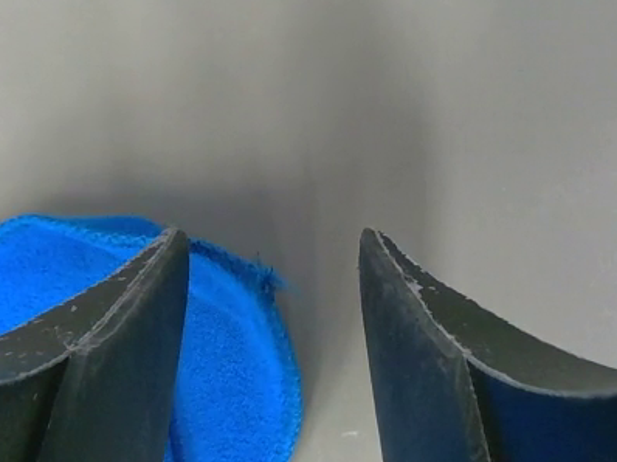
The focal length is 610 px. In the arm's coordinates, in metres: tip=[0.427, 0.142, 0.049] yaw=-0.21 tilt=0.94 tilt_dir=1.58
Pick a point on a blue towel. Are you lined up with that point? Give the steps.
Blue towel: at (237, 389)
Going straight down, the gripper lands at: (305, 233)
Offset right in the image ≈ -0.019 m
Offset up in the image ≈ -0.046 m
Image right, in the arm's axes = (cos(yaw), sin(yaw)) = (cos(-0.21), sin(-0.21)) = (0.978, -0.208)
Image up, in the arm's axes = (-sin(yaw), cos(yaw)) = (0.208, 0.978)
Move = offset right × image right + offset up × image up = -0.019 × (0.978, -0.208) + (-0.046) × (0.208, 0.978) = (-0.028, -0.041) m
New position = tip + move = (0.427, 0.142) + (-0.028, -0.041) = (0.399, 0.101) m
Length of the move = √((-0.028)² + (-0.041)²) = 0.050 m
Lined up (within 0.02 m)? 0.050 ≥ 0.02, so no
